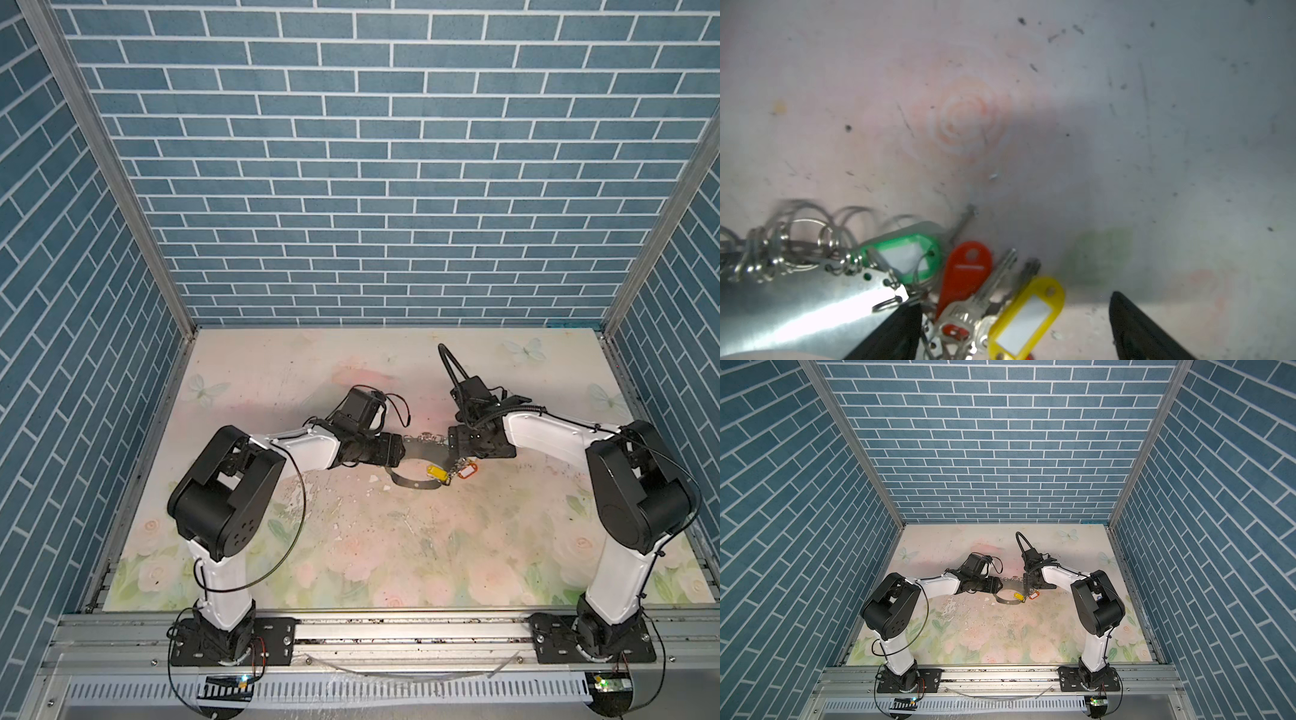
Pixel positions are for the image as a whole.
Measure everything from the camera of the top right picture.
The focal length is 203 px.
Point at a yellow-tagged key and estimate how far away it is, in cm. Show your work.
Pixel: (1026, 318)
Edges: (1006, 306), (1043, 334)
Size in pixels = sqrt((1043 - 1006)**2 + (334 - 306)**2) = 46 px
Real size ~ 2.3 cm
Depth = focal length * real size / size in pixels = 203 * 2.3 / 46 = 10.2 cm
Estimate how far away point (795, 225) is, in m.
0.101
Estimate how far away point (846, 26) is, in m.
0.093
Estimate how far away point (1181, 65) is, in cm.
9.7
